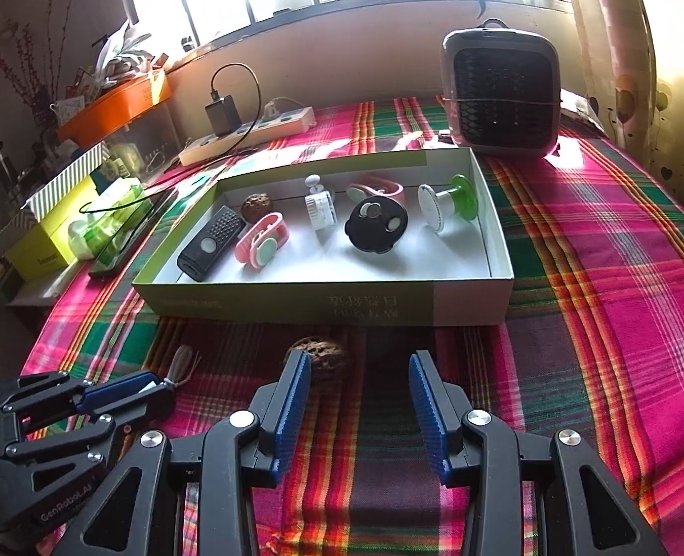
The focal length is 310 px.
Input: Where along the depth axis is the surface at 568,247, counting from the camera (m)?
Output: Approximately 0.173 m.
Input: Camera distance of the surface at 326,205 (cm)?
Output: Estimated at 22.4 cm.
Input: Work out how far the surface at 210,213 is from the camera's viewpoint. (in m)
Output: 0.280 m or so.
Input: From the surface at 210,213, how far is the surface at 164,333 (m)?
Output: approx 0.129 m
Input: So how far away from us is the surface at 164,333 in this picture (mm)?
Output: About 203 mm from the camera.
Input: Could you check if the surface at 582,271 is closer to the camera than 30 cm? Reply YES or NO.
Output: YES
